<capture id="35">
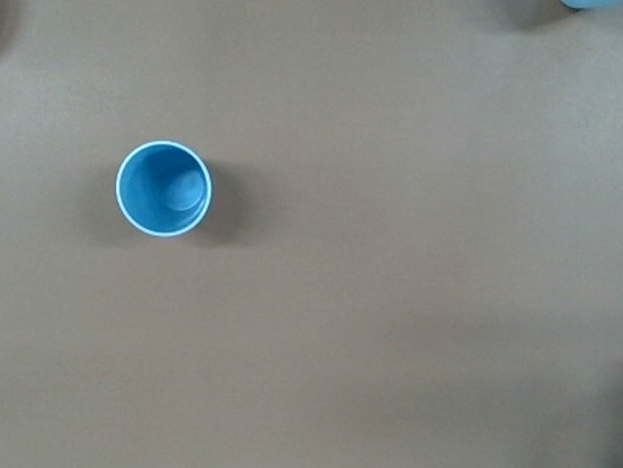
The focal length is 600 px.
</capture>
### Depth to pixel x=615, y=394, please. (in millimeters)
663

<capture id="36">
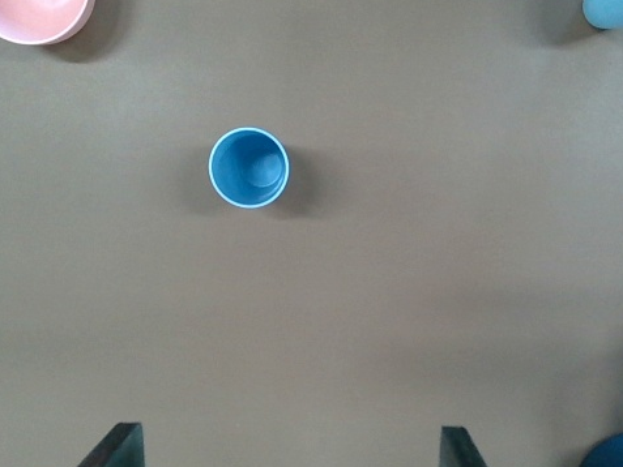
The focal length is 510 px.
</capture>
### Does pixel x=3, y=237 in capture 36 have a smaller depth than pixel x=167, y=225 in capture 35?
no

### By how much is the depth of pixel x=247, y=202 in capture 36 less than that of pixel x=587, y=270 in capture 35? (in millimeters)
120

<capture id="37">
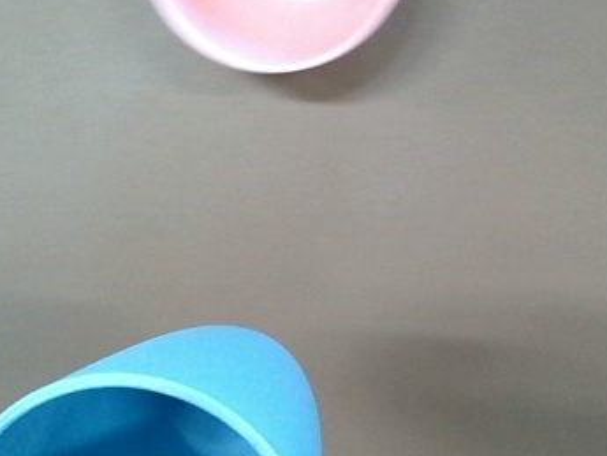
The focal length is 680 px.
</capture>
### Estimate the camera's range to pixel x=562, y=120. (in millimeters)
381

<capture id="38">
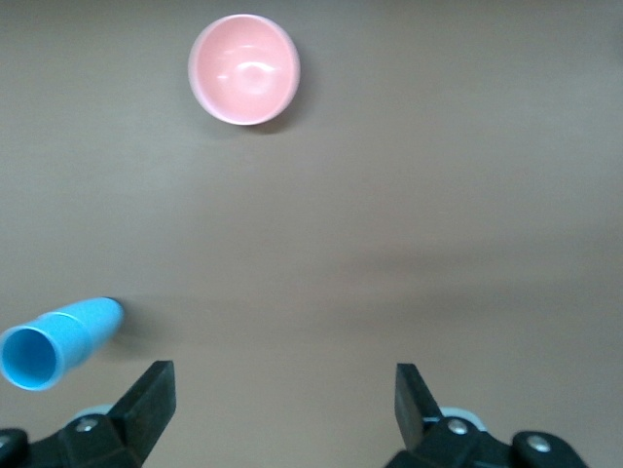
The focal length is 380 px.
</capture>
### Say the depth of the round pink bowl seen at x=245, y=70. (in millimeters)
516

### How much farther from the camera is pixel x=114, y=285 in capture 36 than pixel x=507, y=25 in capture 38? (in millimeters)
121

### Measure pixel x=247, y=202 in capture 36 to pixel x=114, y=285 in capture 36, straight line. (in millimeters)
230

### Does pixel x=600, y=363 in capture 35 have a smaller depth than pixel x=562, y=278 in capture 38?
no

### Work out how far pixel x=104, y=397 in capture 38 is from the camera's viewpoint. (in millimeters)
610

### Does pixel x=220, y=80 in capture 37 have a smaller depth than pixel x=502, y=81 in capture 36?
yes

